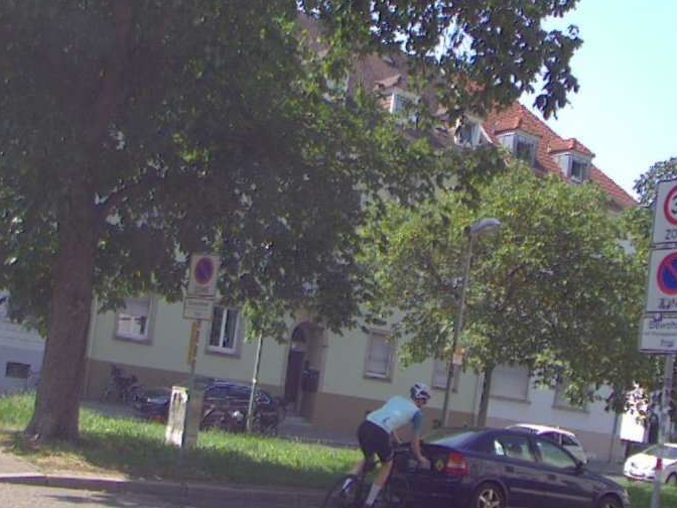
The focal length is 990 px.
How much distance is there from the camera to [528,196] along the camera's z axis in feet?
67.4

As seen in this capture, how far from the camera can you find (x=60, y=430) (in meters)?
14.4

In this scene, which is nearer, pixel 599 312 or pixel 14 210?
pixel 14 210

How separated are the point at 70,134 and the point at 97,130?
784 millimetres

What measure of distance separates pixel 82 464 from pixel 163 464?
131cm

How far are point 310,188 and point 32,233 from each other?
579cm

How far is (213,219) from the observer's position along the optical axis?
1456 cm

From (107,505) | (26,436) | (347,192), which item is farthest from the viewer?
(347,192)

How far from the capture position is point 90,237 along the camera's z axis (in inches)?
572

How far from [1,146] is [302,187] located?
15.2 feet

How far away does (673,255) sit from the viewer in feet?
30.6

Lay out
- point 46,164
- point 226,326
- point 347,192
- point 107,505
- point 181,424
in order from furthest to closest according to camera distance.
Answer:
point 226,326
point 181,424
point 347,192
point 46,164
point 107,505

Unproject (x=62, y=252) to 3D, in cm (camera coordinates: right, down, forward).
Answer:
(-405, -1, 1447)

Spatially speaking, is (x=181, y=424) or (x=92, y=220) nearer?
(x=92, y=220)

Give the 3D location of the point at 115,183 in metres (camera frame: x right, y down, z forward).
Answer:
(-3.05, -0.91, 13.56)

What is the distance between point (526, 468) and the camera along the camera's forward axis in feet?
46.9

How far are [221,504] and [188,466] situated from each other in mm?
2930

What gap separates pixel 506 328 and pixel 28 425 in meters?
9.49

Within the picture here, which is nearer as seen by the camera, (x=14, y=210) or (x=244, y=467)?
(x=14, y=210)

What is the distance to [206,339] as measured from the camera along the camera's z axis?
34.2m

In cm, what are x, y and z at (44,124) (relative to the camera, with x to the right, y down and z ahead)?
(-337, -141, 1144)

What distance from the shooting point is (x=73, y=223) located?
1394cm

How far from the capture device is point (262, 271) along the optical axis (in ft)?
56.6
